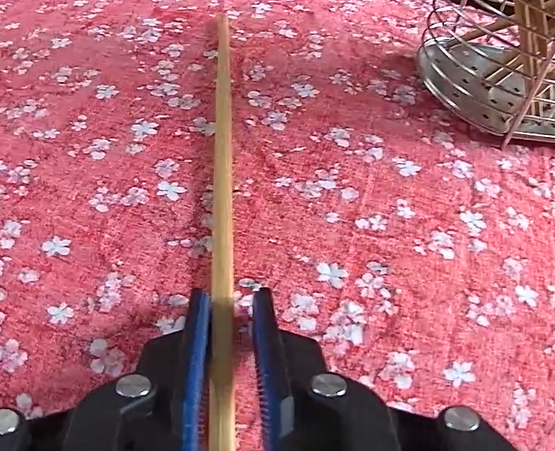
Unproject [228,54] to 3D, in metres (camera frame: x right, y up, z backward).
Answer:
(-0.024, 0.087, -0.207)

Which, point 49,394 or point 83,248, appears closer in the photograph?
point 49,394

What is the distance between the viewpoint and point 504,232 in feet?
0.53

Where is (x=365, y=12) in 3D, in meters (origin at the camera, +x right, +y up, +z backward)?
(0.061, 0.138, -0.256)

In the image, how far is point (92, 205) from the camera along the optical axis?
0.15 metres

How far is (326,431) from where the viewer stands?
0.243 ft

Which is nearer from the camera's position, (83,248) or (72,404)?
(72,404)

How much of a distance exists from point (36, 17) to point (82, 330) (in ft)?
0.72

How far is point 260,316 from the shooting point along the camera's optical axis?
0.353 feet

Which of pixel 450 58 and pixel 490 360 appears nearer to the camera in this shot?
pixel 490 360

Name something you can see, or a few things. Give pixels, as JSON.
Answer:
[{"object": "wire holder", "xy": [532, 21]}]

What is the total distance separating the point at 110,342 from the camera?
119 millimetres

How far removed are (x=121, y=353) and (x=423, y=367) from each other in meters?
0.09

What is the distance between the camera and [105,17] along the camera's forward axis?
0.23 metres

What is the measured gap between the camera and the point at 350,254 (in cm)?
14.7

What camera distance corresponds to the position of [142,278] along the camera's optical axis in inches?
5.23

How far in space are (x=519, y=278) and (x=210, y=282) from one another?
11.6 cm

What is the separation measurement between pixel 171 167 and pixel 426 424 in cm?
12.7
